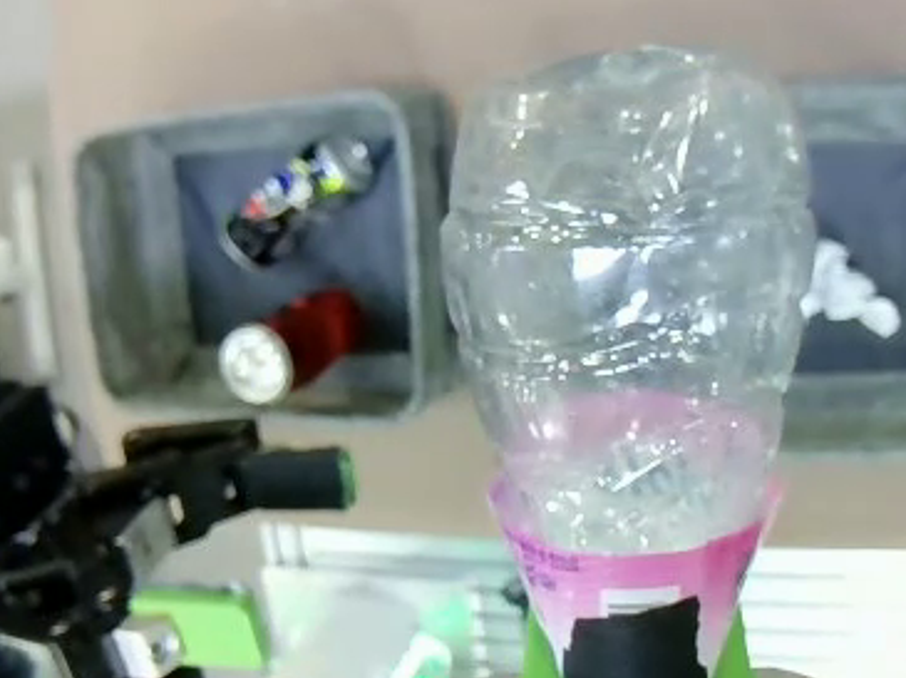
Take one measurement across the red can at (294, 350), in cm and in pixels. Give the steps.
Actual size: about 5.2 cm
Edges: (276, 314), (310, 381)
Apparent size = sqrt((310 - 276)^2 + (381 - 314)^2) = 75 px
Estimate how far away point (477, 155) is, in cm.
10.0
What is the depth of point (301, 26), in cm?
62.6
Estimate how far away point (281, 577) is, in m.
0.952
